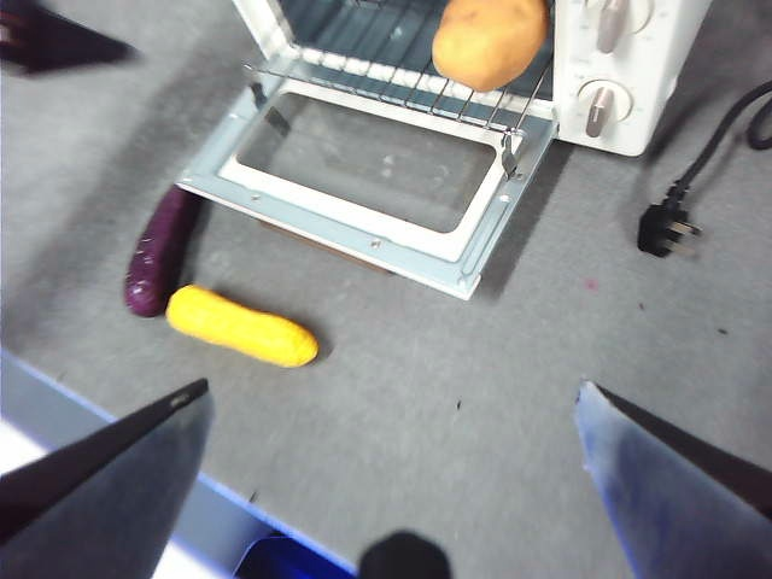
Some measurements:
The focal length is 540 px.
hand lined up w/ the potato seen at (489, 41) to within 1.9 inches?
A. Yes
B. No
B
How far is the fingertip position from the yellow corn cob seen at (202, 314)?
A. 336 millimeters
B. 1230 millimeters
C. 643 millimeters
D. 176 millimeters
A
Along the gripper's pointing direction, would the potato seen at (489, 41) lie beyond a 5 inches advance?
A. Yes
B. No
A
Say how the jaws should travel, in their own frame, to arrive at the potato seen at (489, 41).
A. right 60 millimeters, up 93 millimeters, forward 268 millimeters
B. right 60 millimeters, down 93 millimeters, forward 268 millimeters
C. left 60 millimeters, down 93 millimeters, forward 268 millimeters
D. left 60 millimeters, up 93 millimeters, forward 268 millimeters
A
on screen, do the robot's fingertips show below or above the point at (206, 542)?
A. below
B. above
B
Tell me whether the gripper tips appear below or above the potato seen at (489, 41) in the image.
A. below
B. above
A
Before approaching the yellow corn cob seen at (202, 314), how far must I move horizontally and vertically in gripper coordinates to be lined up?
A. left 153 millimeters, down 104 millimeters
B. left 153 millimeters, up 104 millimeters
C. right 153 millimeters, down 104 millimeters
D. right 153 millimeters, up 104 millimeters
A
